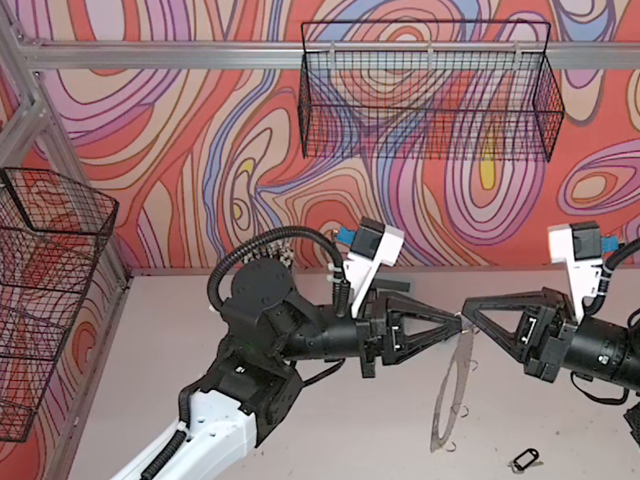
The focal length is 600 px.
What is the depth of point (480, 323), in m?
0.605
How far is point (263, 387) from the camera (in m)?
0.572
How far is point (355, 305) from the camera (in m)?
0.589
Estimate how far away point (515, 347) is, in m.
0.593
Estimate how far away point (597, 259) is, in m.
0.556
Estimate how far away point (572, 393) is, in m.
0.616
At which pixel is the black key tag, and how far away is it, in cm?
(523, 461), 96.3 cm
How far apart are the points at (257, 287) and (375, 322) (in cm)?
11.4
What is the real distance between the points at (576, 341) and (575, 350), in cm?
0.9
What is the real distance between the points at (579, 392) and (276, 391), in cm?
30.7
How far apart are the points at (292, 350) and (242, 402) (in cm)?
8.2
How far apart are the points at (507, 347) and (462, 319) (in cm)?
5.4
